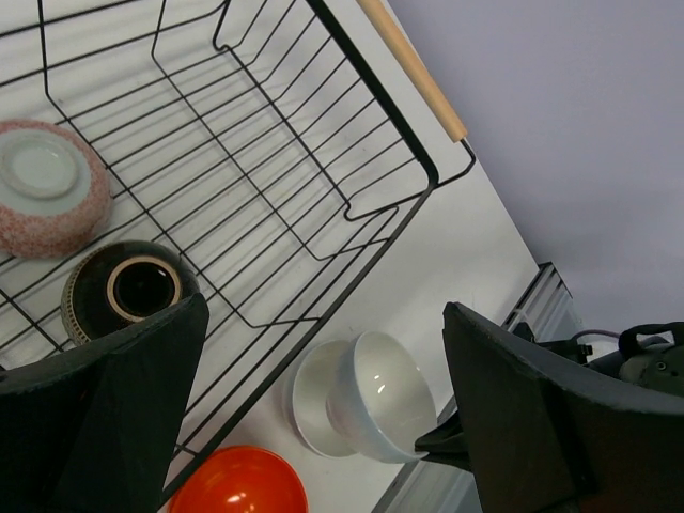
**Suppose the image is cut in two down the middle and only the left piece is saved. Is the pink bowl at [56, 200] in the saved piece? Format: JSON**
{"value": "yes"}

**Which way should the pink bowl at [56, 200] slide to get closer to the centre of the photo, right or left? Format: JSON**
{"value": "right"}

